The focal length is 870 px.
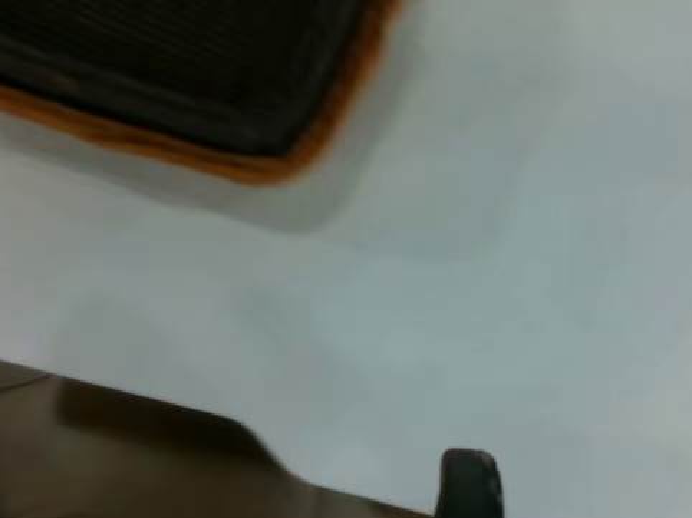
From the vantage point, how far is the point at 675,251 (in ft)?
1.691

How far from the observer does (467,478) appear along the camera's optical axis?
113mm

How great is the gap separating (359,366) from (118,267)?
0.161 meters

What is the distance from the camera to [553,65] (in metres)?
0.550

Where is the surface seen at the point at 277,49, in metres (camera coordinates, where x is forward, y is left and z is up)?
(0.546, 0.042, 0.130)

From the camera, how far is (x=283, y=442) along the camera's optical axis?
0.508m

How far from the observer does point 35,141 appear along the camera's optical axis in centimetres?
56.7

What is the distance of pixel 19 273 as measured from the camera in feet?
1.795

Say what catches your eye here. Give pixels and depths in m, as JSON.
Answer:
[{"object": "black basket", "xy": [135, 5], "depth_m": 0.561}]

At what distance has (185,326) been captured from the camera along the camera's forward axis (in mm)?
529

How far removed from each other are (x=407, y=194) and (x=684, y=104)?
179 mm

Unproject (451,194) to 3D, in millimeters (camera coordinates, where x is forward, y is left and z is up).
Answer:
(536, -65, 40)

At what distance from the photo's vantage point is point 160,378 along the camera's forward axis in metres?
0.522

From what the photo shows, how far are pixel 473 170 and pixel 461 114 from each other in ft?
0.124

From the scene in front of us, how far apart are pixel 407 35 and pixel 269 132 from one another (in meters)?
0.155
